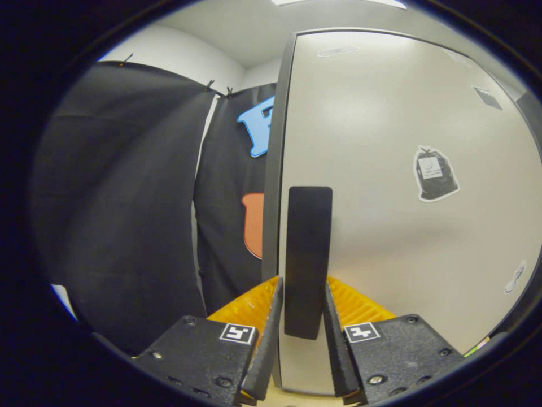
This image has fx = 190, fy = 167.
camera to the surface at (410, 293) distance pls
In millimetres, please. Answer in JSON.
Answer:
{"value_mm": 104}
Tell me how far into the scene the surface at (239, 97) sits, measured from the camera. In millimetres, please. Answer in JSON.
Answer:
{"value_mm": 906}
Who's closer to the camera, the surface at (387, 83) or the surface at (185, 89)? Answer in JSON.
Answer:
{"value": "surface at (387, 83)"}
Check whether the distance from the camera to the surface at (337, 319) exceeds 50mm. Answer in JSON.
Answer:
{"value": true}
Is it more than 60mm from the camera to the surface at (381, 111)? Answer in JSON.
Answer:
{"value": true}
What's the camera's distance to the surface at (381, 115) (millimetres)? Answer in JSON.
Answer:
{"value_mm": 129}
